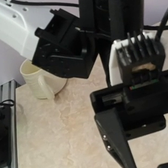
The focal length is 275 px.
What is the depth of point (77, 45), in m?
0.342
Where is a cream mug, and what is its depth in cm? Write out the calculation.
Position in the image: (40, 82)
Endpoints: (20, 73), (58, 92)
Apparent span = √((58 - 20)² + (92 - 73)²) = 42 px
Real span ≈ 10.8 cm
Depth = focal length · real span / apparent span = 275 · 10.8 / 42 = 70.7 cm
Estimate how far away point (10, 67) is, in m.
0.811
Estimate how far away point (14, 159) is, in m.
0.584
